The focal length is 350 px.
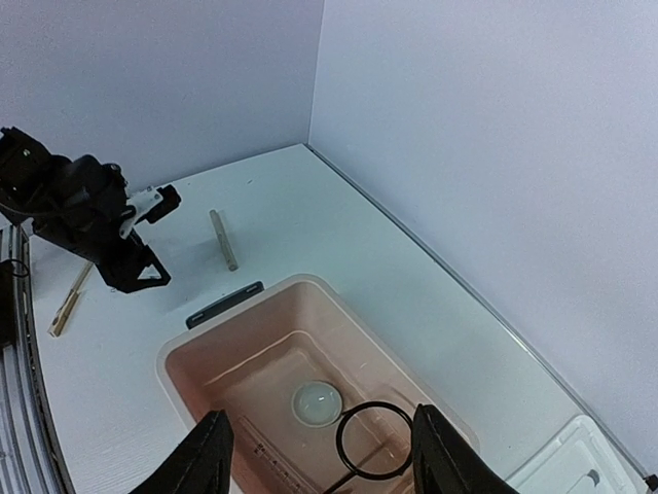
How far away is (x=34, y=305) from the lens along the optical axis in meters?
0.473

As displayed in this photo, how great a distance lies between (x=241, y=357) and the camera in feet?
1.382

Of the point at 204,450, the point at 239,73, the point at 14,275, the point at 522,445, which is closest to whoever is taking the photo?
the point at 204,450

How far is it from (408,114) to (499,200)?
231 mm

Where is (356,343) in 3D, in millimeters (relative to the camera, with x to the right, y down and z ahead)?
(39, 107, 386)

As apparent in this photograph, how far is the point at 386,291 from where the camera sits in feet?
1.951

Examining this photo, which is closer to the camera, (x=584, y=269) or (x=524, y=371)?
(x=584, y=269)

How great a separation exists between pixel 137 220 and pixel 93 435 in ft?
0.978

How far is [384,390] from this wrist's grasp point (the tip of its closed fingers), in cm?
31.0

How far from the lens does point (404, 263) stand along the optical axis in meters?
0.646

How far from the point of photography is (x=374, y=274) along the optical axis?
62.0 cm

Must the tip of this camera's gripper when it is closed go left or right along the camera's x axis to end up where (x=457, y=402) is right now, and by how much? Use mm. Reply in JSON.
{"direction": "right", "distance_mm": 200}

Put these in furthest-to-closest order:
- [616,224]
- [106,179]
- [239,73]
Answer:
1. [239,73]
2. [616,224]
3. [106,179]

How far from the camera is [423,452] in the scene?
81mm

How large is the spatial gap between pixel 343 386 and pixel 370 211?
402 millimetres

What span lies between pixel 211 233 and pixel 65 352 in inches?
13.47

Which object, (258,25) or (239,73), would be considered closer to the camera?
(258,25)

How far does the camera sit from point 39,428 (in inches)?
13.29

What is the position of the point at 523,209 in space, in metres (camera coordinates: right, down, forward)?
(0.317, -0.060, 0.491)

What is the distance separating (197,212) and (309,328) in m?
0.368

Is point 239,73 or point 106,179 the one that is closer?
point 106,179

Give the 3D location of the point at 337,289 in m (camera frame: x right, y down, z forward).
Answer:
(0.027, 0.070, 0.586)

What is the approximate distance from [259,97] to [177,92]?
0.652 ft

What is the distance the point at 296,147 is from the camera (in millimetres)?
890

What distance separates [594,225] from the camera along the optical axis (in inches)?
15.55

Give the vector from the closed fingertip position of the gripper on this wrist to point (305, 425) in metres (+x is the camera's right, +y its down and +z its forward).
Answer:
(-0.020, 0.179, 0.328)

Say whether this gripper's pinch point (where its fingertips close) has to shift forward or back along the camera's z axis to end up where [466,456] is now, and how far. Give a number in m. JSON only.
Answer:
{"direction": "back", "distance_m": 0.028}
